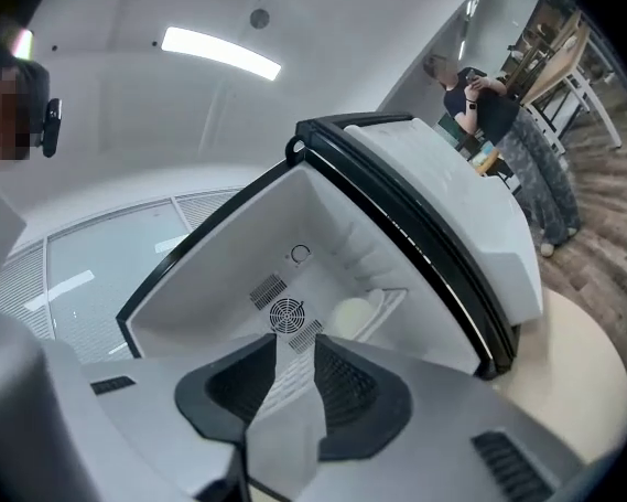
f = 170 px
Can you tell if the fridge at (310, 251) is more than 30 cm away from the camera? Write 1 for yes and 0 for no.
1
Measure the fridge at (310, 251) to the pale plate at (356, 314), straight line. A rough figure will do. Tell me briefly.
Estimated: 21 cm.
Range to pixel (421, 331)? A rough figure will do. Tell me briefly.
Depth: 29 cm.
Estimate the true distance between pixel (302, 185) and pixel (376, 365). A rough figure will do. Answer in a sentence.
It comes to 24 cm.
